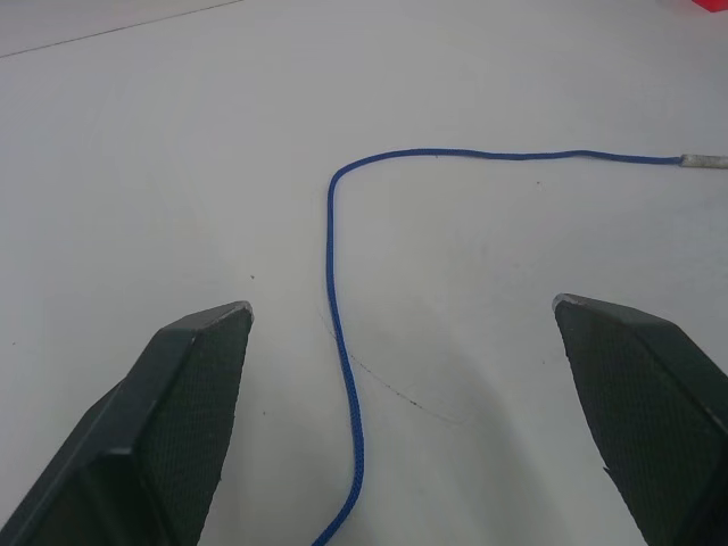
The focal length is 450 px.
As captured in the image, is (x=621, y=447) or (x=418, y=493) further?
(x=418, y=493)

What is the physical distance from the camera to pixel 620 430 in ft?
0.249

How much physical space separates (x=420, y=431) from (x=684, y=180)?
173 millimetres

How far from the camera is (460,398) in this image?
5.32 inches

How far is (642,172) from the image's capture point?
205 millimetres

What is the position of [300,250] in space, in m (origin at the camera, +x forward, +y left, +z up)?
(0.169, 0.024, 0.008)

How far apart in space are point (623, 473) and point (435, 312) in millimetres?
84

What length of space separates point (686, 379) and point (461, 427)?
2.98 inches

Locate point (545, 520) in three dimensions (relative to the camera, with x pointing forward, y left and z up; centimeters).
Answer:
(11.4, -4.6, -6.4)

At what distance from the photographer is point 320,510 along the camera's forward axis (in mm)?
115

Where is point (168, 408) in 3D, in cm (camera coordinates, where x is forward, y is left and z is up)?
(6.1, 2.7, -1.9)

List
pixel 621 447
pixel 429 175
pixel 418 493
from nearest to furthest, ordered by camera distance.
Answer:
pixel 621 447, pixel 418 493, pixel 429 175

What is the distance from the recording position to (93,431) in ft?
0.187

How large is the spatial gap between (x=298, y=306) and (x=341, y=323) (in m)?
0.016

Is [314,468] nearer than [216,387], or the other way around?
[216,387]

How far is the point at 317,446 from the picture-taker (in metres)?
0.125

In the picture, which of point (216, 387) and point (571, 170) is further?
point (571, 170)

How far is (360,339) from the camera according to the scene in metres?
0.147

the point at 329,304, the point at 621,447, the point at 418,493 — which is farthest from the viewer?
the point at 329,304

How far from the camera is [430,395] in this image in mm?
136

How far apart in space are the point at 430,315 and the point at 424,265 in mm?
22

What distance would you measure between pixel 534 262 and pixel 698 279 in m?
0.063

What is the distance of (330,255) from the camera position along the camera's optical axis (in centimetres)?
16.7
